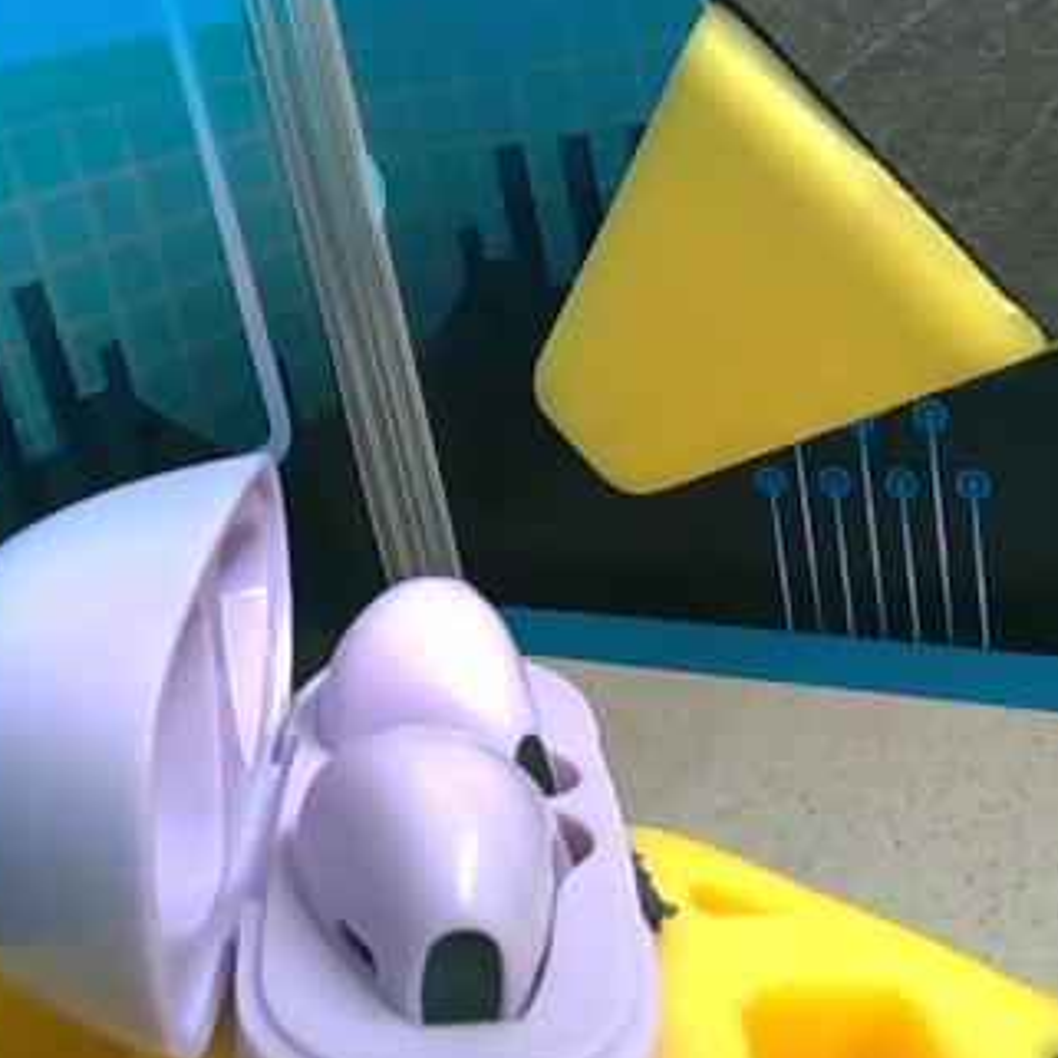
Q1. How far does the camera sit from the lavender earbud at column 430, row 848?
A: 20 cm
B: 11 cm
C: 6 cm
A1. C

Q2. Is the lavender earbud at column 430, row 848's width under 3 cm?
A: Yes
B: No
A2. A

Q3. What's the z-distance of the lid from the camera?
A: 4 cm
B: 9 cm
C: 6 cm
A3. C

